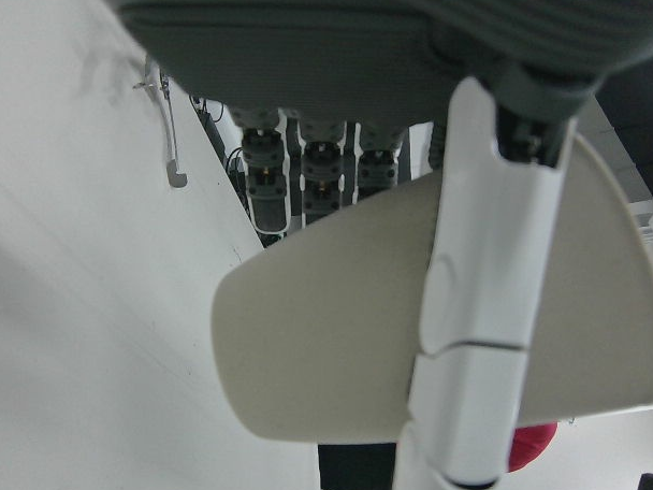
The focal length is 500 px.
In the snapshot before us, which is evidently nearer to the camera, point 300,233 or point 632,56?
point 632,56

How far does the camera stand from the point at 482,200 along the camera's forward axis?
81 millimetres

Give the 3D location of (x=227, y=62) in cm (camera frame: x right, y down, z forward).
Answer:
(-1.6, -3.0, 8.2)

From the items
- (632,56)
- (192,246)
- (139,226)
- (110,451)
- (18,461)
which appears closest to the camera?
(632,56)

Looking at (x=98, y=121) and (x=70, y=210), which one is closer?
(x=70, y=210)

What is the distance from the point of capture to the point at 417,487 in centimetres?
9.4

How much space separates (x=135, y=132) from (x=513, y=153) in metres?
0.509

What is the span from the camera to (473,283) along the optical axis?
0.084 meters

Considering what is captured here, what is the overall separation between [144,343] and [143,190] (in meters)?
0.158

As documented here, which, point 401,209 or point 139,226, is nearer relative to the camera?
point 401,209

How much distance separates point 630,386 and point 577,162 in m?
0.047

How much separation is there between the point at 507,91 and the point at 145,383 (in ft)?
1.489

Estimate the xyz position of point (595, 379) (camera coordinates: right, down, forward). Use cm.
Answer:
(5.5, 2.8, 10.2)

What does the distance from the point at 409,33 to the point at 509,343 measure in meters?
0.053

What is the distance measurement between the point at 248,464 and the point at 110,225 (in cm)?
42.8

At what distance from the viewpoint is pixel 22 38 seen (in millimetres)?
361

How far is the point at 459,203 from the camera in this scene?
0.084m

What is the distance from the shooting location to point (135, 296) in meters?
0.464

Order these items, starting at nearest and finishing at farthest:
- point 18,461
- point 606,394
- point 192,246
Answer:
1. point 606,394
2. point 18,461
3. point 192,246

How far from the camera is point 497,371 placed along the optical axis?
0.086 meters

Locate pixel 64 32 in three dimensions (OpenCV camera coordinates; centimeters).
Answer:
(-22.2, -18.0, 41.8)

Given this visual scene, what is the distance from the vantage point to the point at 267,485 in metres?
0.769

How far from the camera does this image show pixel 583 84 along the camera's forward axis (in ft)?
0.225
